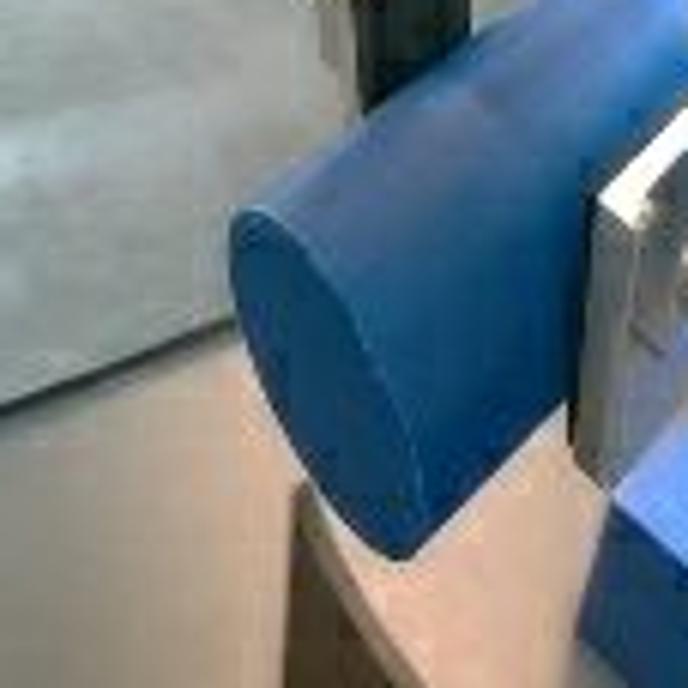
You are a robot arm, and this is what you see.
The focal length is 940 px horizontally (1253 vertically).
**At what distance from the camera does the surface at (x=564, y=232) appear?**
Maybe 123 mm.

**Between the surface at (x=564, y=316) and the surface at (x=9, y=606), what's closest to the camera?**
The surface at (x=564, y=316) is closer.

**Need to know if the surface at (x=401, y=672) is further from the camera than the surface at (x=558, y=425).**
No.

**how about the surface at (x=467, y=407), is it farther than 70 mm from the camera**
Yes.

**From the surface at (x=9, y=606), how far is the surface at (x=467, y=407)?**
Straight line: 250 mm.

